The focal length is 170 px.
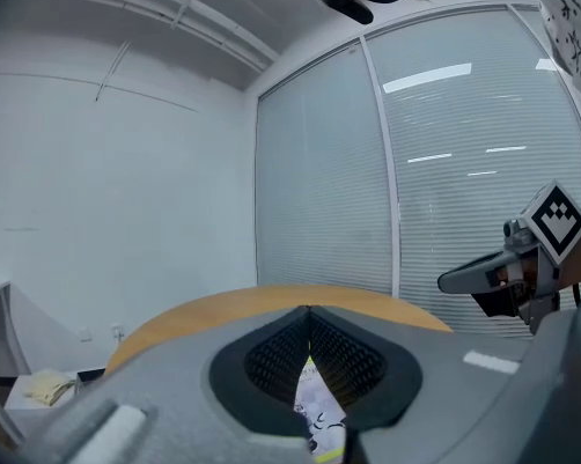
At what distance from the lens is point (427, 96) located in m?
0.60

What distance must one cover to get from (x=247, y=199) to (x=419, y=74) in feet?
5.24

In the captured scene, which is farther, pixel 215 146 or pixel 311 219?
pixel 215 146

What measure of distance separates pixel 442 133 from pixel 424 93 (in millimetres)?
270

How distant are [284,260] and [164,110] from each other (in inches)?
65.65

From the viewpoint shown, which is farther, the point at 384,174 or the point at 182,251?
the point at 182,251

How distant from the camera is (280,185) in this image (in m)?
1.33

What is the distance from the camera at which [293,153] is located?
1.24 metres

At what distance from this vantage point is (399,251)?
76.4 centimetres

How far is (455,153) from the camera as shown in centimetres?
56.1

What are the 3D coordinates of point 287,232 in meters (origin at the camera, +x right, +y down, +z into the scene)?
(-0.022, 0.000, 1.286)

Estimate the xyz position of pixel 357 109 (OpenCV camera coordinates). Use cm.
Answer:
(40.0, -76.3, 88.6)

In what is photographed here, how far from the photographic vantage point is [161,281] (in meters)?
1.20

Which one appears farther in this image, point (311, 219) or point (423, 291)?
point (311, 219)

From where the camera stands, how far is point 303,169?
117.8cm

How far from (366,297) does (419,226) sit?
428mm

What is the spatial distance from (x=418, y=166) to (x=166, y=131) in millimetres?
1858

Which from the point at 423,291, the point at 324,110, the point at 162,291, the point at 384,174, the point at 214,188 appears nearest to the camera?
the point at 423,291

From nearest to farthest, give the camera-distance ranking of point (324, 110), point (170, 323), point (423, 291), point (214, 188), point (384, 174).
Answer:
1. point (170, 323)
2. point (423, 291)
3. point (384, 174)
4. point (324, 110)
5. point (214, 188)

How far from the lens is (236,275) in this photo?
1.65m

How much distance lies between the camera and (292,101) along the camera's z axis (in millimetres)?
1254

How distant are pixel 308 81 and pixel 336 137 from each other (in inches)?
25.88

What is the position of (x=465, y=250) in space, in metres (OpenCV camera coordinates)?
(0.775, 0.097, 0.559)
